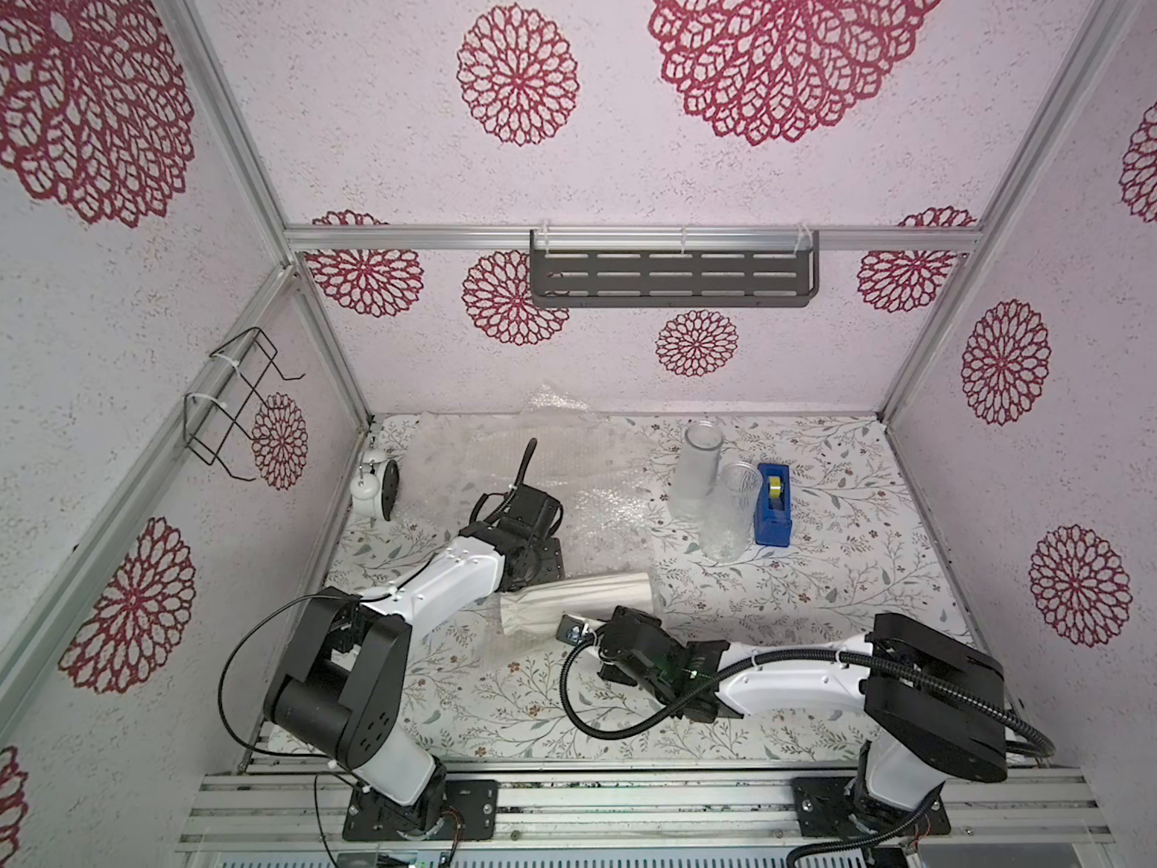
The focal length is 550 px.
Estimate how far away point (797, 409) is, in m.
1.276
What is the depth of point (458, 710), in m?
0.843
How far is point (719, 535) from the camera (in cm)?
94.7
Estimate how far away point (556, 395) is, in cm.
122.2
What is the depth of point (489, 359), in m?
1.161
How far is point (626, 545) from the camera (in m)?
1.027
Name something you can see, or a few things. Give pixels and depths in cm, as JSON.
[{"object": "aluminium base rail", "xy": [236, 803], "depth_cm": 76.8}, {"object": "blue tape dispenser", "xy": [772, 523], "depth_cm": 98.1}]
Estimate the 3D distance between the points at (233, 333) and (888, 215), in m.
1.068
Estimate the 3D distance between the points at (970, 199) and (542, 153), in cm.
70.7
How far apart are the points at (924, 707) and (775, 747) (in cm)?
42.7
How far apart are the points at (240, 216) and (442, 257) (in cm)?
30.7
